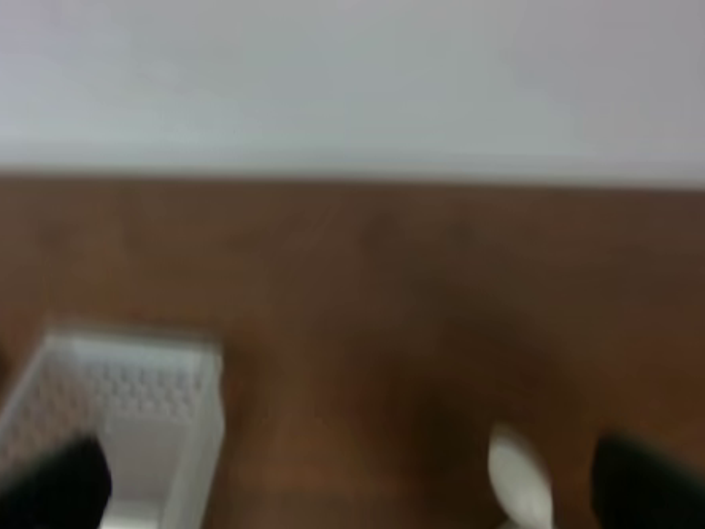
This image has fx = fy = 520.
In the end effector's frame, what displacement reaches the white spoon at (523, 491) (inches)? Round it.
=> The end effector reaches the white spoon at (523, 491) with its fingertips after moving 5 inches right, 8 inches down and 8 inches forward.
how far left or right do the fingers have to go to be in line with the white basket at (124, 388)
In inches, please. Round it.
=> The left-right offset of the white basket with respect to the end effector is 6 inches left.
How far does the hand have to reach forward to get level with the white basket (inches)? Round it.
=> The approach depth from the fingertips to the white basket is about 9 inches.
